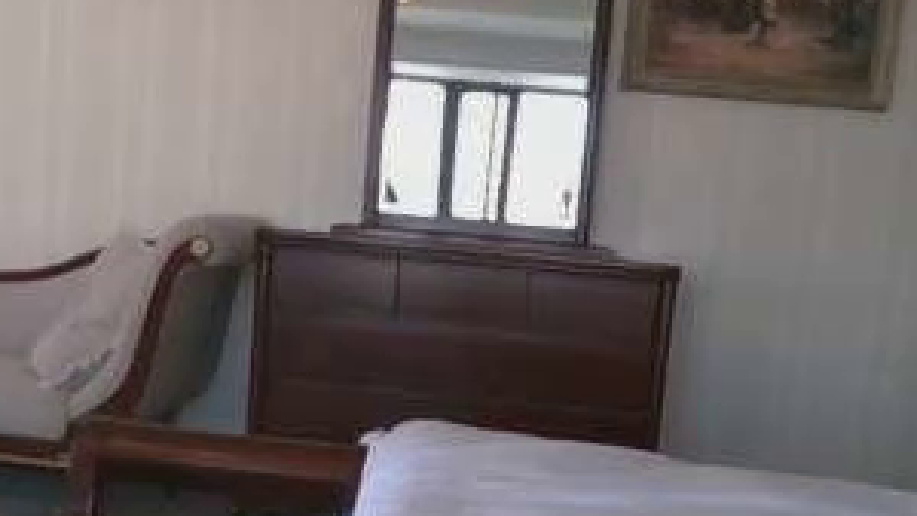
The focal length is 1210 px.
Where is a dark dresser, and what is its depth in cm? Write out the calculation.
Pixel: (383, 328)
Opposite edges: (255, 331), (668, 343)
Size in pixels = sqrt((668 - 255)^2 + (343 - 331)^2) = 413 px
Actual size ≈ 114.2 cm
Depth = focal length * actual size / size in pixels = 1210 * 114.2 / 413 = 334.6 cm
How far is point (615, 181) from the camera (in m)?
3.71
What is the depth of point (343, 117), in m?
3.74
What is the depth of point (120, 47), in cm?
375.0
